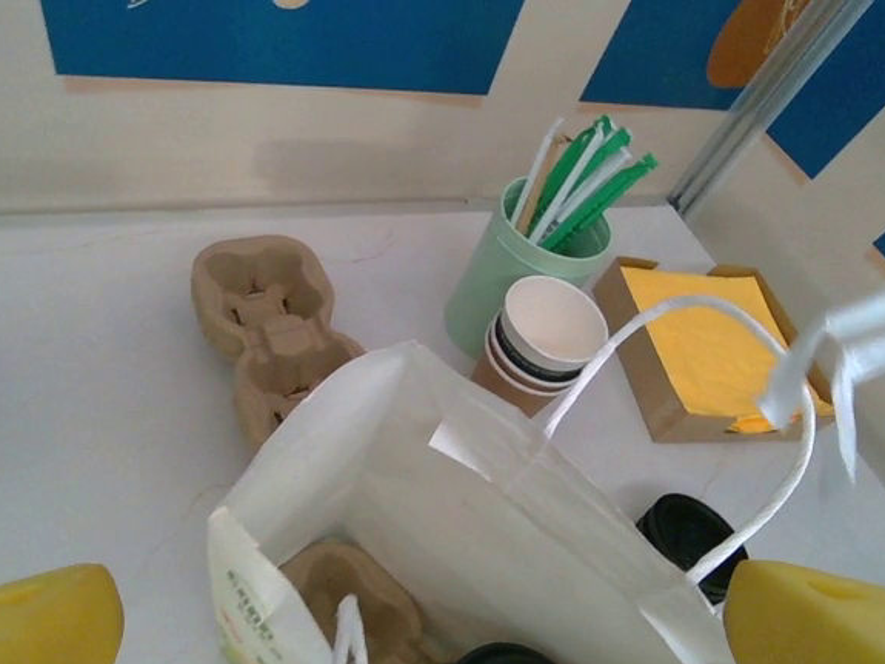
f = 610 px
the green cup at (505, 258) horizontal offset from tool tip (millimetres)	right: 75
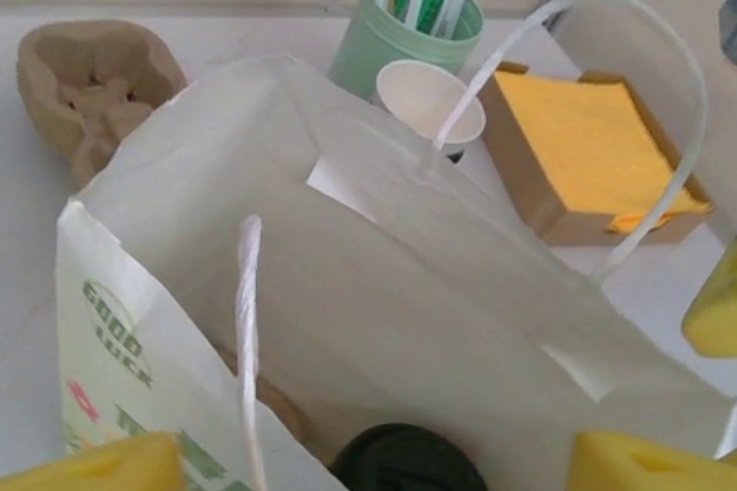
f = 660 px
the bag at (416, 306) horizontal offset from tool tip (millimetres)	right: 22
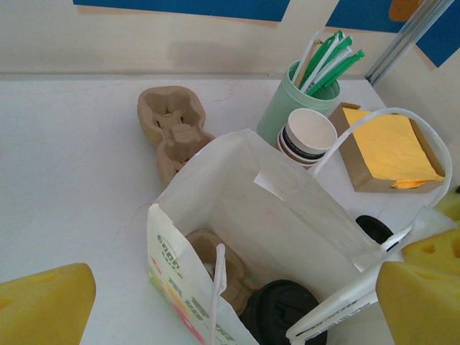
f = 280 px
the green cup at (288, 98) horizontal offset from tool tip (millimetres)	right: 97
